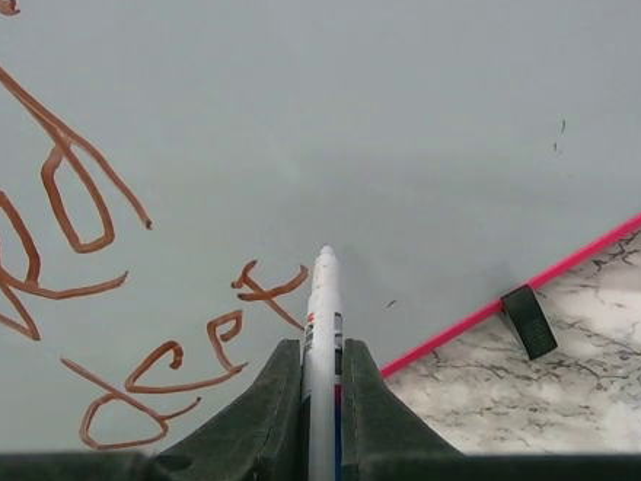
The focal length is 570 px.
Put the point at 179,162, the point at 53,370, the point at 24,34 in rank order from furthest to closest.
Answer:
the point at 53,370, the point at 179,162, the point at 24,34

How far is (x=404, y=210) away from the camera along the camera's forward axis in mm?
215

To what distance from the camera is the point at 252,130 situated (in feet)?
0.625

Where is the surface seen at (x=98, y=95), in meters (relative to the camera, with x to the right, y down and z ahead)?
(-0.066, -0.043, 0.178)

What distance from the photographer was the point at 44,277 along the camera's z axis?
0.205 m

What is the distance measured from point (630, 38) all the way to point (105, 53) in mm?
171

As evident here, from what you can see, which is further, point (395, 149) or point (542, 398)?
point (542, 398)

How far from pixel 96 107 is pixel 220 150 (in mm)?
39

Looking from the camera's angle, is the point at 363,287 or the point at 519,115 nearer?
the point at 519,115

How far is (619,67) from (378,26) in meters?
0.090

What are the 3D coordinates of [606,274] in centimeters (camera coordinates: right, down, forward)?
(13.1, 1.6, 25.3)

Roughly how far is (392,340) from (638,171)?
0.397ft

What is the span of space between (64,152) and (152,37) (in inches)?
1.81

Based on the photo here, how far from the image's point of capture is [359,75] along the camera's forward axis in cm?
18.7

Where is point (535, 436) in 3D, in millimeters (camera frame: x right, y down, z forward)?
(93, 85, 238)

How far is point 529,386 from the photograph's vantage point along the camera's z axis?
247mm

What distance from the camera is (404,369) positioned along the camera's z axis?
273 mm

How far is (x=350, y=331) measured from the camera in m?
0.238

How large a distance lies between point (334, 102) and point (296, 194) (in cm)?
3.5

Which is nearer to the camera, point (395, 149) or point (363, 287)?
point (395, 149)

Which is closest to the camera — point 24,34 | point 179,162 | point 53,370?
point 24,34

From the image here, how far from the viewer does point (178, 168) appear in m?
0.193

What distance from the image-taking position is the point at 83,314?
0.215 m
